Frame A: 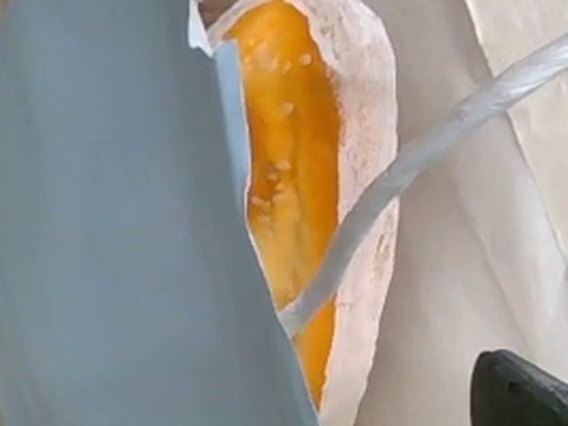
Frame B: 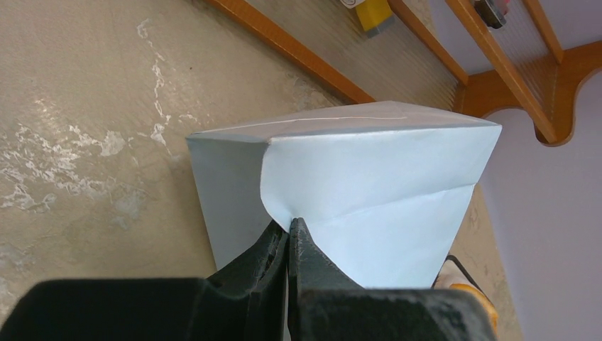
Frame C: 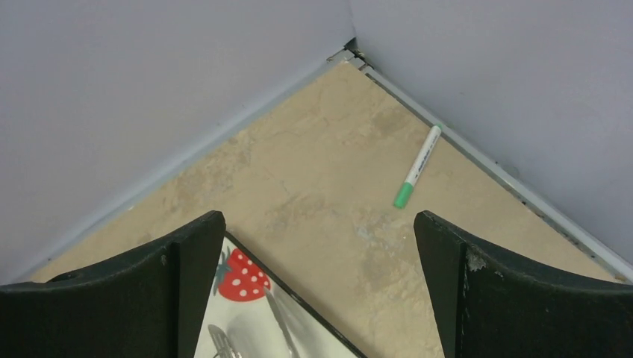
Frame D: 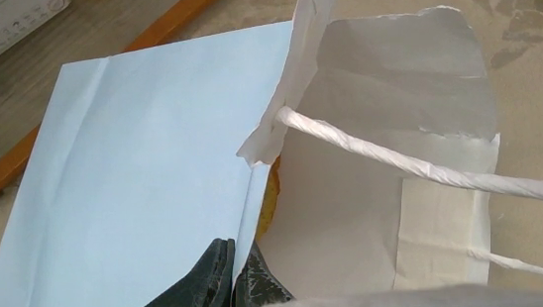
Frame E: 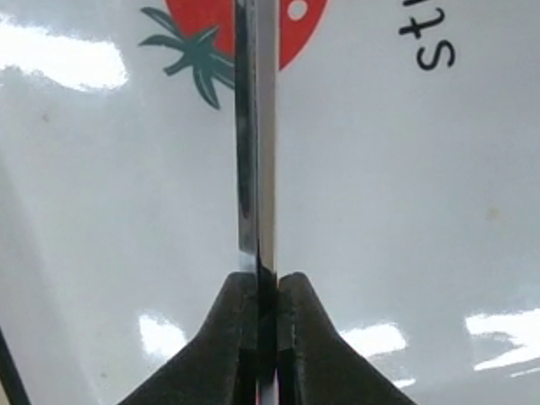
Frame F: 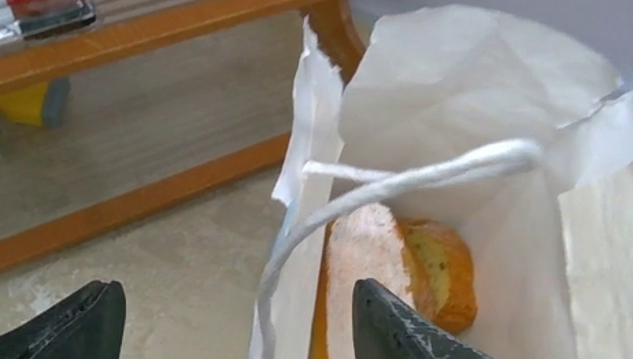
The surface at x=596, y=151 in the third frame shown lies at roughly 0.280 meters from the camera.
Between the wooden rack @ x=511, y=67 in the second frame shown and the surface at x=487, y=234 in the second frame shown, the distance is 0.430 meters.
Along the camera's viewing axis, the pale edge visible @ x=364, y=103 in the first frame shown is 0.250 meters out.
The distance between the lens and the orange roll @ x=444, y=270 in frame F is 0.345 meters.
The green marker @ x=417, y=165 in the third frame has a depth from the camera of 0.385 meters.
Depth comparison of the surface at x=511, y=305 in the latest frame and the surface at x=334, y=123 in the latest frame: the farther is the surface at x=511, y=305 in the latest frame.
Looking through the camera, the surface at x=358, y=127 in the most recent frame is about 0.286 meters away.
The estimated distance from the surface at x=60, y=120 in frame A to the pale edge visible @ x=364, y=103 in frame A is 0.097 meters.
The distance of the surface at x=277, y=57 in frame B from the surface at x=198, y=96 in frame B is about 0.102 meters.
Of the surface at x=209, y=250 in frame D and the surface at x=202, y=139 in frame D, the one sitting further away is the surface at x=202, y=139 in frame D.
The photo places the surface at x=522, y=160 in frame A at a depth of 0.282 meters.
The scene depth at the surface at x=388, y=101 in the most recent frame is 0.271 meters.
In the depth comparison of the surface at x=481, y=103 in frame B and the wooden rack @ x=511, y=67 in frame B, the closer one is the wooden rack @ x=511, y=67 in frame B.
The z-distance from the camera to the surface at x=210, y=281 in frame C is 0.133 meters.
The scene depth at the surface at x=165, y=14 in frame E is 0.229 meters.
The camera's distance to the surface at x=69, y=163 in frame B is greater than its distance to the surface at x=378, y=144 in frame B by 0.054 meters.
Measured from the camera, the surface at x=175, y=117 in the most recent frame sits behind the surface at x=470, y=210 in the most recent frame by 0.147 meters.
